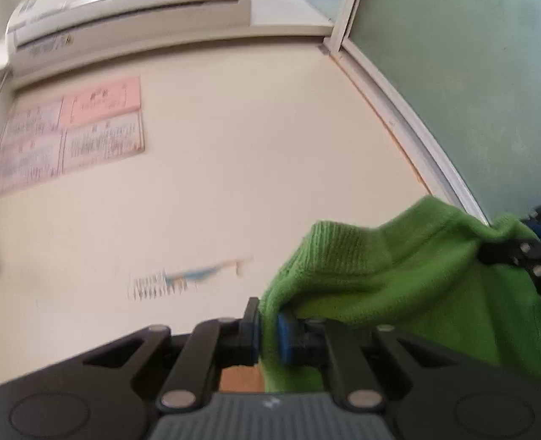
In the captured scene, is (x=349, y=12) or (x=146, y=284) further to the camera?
(x=349, y=12)

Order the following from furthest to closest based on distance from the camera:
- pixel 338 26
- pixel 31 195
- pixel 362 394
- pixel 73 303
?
pixel 338 26
pixel 31 195
pixel 73 303
pixel 362 394

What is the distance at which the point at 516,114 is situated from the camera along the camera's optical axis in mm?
579

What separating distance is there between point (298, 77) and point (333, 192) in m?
0.526

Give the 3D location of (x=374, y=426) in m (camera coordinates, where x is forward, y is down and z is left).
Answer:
(0.050, 0.039, -0.020)

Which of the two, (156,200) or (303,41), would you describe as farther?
(303,41)

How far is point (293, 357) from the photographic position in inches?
3.91

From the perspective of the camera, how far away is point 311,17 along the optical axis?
128.7 cm

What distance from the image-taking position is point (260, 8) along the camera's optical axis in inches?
50.85

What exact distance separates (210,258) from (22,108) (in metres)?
1.006

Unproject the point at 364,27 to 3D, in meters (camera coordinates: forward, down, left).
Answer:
(1.064, -0.764, -0.369)

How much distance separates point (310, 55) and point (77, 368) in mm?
1373

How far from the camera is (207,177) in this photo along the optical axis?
32.24 inches

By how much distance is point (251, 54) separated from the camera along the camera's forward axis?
3.798 ft

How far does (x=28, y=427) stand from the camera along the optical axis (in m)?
0.039

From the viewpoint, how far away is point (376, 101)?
1.059 metres

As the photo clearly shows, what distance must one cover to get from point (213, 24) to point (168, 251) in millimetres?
924

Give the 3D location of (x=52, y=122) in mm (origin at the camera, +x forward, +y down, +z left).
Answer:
(879, -344, 748)

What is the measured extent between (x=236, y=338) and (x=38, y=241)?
0.818 meters

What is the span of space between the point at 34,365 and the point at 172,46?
1.224 m

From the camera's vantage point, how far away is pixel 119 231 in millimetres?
714

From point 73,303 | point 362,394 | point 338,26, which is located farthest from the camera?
point 338,26

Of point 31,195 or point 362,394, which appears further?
point 31,195
